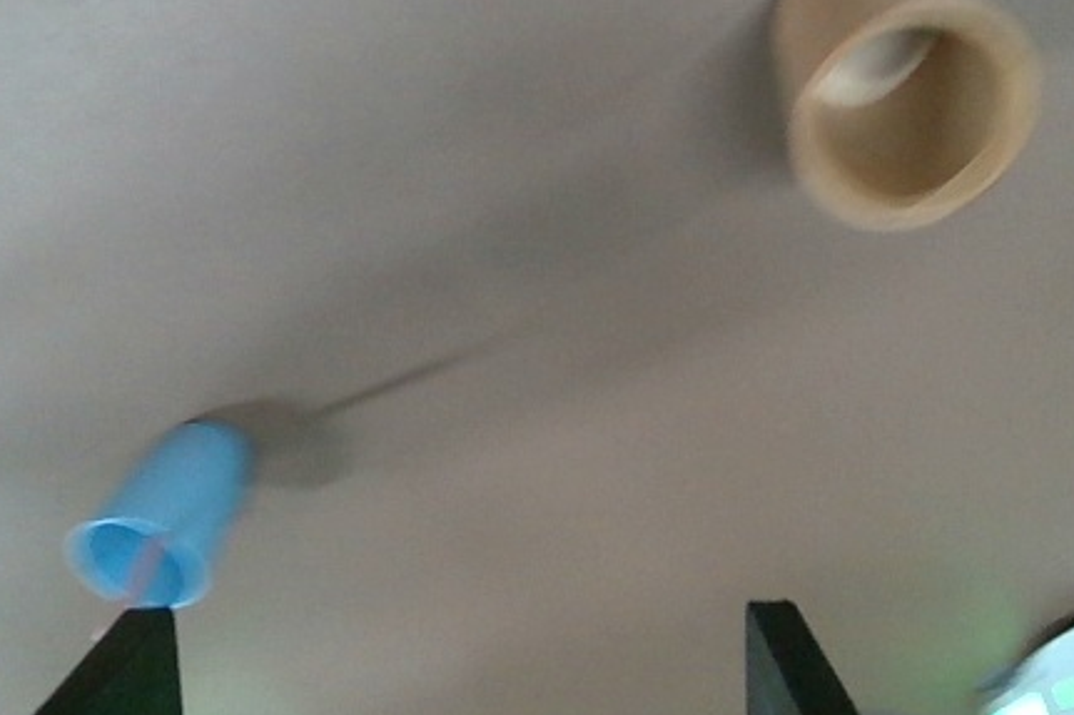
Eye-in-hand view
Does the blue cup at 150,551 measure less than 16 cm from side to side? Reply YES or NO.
YES
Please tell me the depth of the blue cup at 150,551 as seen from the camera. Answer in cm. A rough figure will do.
Around 58 cm.
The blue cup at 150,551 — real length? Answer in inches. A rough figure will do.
I make the blue cup at 150,551 about 5 in.
